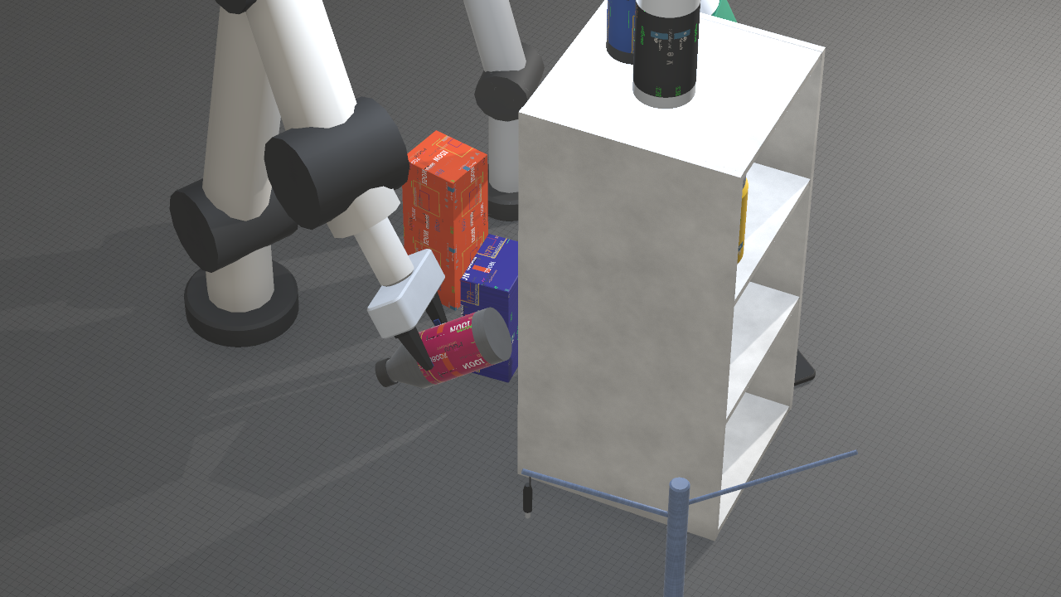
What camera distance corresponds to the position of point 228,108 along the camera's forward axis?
3.196m

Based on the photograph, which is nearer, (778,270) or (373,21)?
(778,270)

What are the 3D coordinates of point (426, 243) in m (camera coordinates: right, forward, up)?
(-0.128, 3.472, 0.068)

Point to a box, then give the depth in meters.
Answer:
(446, 207), 3.409 meters

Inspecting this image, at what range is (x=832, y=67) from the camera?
3886 millimetres

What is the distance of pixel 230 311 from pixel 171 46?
599 millimetres

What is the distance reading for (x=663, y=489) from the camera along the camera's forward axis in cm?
321.0

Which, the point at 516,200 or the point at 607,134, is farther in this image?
the point at 516,200

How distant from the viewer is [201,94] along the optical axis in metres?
3.834

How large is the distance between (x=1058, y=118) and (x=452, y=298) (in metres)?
0.896

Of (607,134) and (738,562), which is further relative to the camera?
(738,562)

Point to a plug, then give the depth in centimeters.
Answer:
(527,500), 290.9 centimeters

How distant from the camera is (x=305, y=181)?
297.4cm

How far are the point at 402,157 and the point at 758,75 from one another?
0.388 m

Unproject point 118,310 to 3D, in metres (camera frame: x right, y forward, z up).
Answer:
(-0.511, 3.512, -0.015)

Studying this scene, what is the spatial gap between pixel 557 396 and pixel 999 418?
56.2cm

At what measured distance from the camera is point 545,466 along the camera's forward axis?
10.744ft

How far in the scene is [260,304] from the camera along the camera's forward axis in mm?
3463

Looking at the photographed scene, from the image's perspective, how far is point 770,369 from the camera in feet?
11.001
